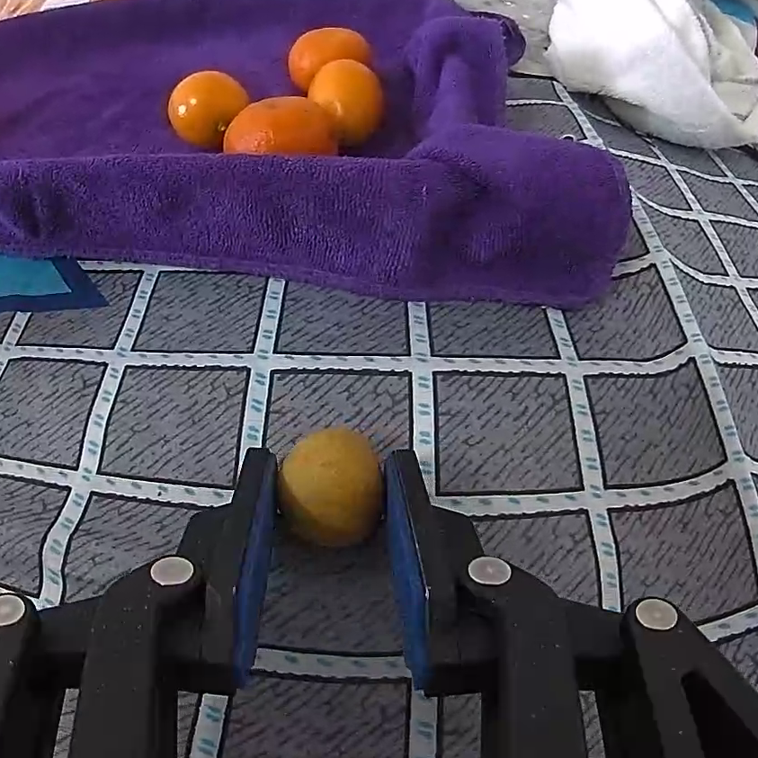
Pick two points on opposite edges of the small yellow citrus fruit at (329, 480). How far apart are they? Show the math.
Real size ≈ 2.6 cm
Edges: (329, 427), (329, 548)
Size in the image = 548 − 427 = 121 px
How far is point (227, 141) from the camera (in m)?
0.185
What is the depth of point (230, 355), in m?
0.151
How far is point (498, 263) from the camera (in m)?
0.154
